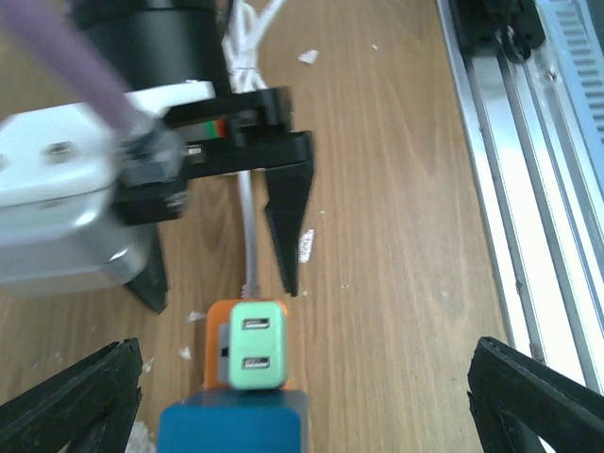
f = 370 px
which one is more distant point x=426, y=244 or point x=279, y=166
point x=426, y=244

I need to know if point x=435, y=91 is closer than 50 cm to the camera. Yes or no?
yes

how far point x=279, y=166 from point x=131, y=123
about 6.1 cm

